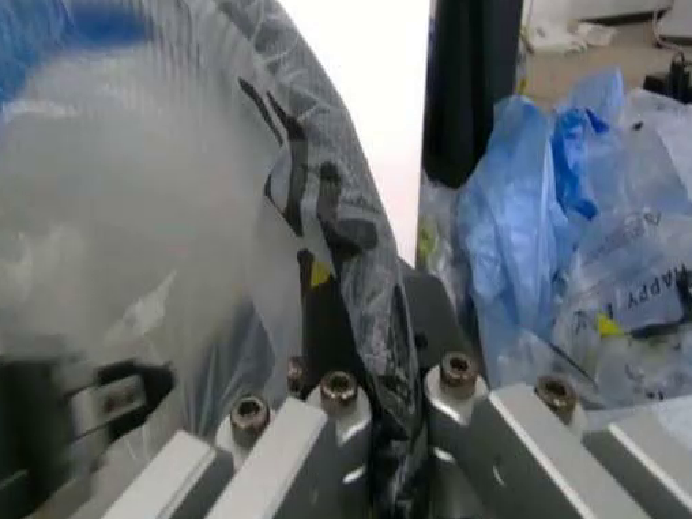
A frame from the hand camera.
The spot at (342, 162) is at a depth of 3.9 inches.
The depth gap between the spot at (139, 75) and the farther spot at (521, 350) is 20.9 inches.
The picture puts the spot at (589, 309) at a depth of 23.4 inches.
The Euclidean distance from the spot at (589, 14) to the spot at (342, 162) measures 124.9 inches.
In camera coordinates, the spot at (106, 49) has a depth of 5.4 inches.
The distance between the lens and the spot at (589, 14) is 106.9 inches.
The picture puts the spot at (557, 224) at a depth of 27.0 inches.
